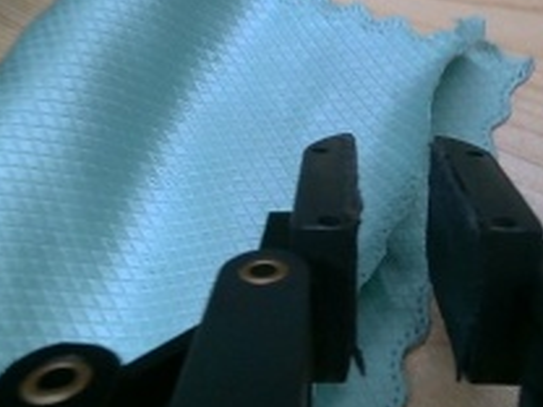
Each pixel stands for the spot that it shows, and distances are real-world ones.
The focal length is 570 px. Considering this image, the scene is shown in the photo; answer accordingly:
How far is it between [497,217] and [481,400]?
0.168ft

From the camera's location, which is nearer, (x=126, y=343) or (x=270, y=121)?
(x=126, y=343)

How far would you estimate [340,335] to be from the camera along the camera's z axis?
74mm

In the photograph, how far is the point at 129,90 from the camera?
14.1 centimetres

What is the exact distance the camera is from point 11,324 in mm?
111

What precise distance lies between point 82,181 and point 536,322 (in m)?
0.102

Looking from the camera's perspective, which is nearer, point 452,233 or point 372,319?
point 452,233

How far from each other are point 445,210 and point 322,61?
0.075 metres

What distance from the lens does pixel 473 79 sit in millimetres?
135

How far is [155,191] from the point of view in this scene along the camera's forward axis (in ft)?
0.471

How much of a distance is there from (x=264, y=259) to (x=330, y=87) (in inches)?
3.24

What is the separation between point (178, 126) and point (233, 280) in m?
0.089

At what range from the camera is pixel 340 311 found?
0.074m

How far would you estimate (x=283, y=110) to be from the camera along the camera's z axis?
14.4cm

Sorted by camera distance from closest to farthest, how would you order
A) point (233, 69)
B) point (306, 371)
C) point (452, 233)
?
point (306, 371) → point (452, 233) → point (233, 69)

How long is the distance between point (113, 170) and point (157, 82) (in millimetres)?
25

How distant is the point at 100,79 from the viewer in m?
0.137

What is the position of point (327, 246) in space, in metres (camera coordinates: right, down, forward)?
(0.007, 0.005, 0.072)

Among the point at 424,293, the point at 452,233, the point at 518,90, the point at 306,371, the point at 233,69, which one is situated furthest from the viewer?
the point at 233,69

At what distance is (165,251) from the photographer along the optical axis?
5.03 inches

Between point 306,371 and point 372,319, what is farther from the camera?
point 372,319

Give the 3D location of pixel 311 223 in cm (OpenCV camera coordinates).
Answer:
(0.5, 0.2, 7.2)

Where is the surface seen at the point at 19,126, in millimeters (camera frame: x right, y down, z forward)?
(-54, -17, 131)
